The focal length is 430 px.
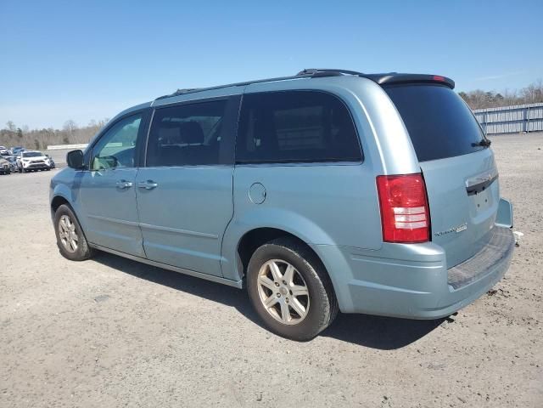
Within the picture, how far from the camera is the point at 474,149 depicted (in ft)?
10.9

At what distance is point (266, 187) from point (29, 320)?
8.63 ft

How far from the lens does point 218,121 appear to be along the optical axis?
3.69 meters

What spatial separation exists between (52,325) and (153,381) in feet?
4.95

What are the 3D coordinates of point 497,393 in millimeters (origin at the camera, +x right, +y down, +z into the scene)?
(1336, 1120, 2545)

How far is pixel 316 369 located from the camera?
2926mm

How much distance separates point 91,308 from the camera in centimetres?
416

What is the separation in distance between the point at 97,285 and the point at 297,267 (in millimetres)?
2734

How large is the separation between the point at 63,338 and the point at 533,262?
4631 millimetres

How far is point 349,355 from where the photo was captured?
3078 millimetres

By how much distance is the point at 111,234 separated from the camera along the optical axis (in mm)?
4816

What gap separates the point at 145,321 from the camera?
3.81 meters

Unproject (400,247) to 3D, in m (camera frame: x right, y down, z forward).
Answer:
(0.79, 0.27, 2.64)

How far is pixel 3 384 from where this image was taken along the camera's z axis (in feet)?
9.73

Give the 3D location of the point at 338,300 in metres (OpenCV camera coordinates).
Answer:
(0.47, 0.67, 2.98)

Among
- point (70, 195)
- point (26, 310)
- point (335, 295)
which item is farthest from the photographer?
point (70, 195)

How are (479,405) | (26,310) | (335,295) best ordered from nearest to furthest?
(479,405), (335,295), (26,310)

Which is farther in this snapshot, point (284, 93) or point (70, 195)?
point (70, 195)

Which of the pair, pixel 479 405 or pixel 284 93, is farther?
pixel 284 93

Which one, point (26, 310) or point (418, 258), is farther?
point (26, 310)

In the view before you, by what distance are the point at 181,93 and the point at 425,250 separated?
2.76 meters

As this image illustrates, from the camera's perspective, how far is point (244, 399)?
2.66 metres

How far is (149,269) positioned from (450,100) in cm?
383
